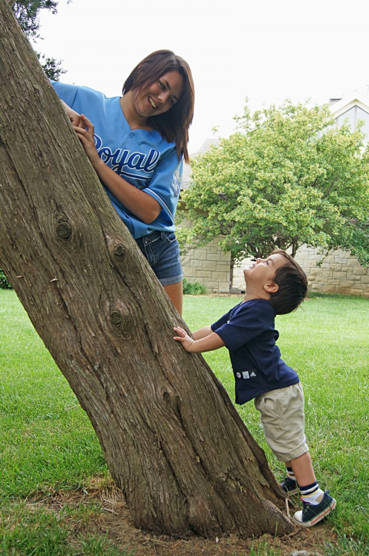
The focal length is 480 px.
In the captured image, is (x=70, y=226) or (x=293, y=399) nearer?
(x=70, y=226)

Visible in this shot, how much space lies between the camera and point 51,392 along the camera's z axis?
167 inches

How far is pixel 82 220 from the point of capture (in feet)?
5.97

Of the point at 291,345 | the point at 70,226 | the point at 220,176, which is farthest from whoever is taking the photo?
the point at 220,176

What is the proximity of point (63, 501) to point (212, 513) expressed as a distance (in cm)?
83

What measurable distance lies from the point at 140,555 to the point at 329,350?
5.11 m

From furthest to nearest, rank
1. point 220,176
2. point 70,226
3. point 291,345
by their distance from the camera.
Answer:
point 220,176 → point 291,345 → point 70,226

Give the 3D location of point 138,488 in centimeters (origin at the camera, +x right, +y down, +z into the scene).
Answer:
(-20, 90, 204)

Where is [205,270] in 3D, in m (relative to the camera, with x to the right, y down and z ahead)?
(0.73, -0.25, 16.28)

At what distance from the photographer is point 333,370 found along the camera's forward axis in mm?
5379

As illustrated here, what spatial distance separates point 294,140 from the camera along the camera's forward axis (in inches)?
574

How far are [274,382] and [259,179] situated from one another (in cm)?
1248

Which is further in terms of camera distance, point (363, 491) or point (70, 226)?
point (363, 491)

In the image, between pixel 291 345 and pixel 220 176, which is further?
pixel 220 176

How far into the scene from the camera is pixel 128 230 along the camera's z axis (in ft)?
6.64

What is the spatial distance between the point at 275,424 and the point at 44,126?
1677 millimetres

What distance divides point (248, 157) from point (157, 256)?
12.7m

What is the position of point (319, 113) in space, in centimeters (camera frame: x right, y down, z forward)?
(427, -520, 1505)

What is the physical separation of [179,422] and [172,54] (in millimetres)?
1565

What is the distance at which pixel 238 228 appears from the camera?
579 inches

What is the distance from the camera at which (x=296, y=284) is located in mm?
2320

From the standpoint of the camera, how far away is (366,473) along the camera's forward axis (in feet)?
8.93

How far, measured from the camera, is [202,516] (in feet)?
6.76
